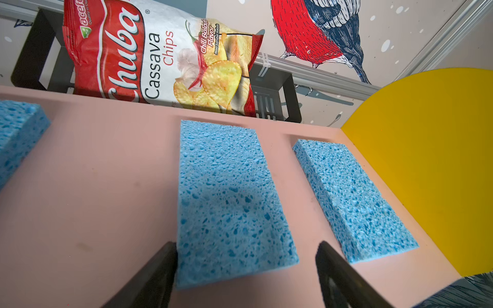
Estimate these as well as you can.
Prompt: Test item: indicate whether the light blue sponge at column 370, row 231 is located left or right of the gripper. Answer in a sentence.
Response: To line up with the light blue sponge at column 370, row 231, the gripper must shift right.

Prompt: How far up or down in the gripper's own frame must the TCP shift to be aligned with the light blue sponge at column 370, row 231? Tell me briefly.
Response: It's 3.5cm down in the gripper's frame.

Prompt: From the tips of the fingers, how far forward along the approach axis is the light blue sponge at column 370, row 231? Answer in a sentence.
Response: Only counting the approach direction, the light blue sponge at column 370, row 231 is forward of the fingertip plane by 3.9cm.

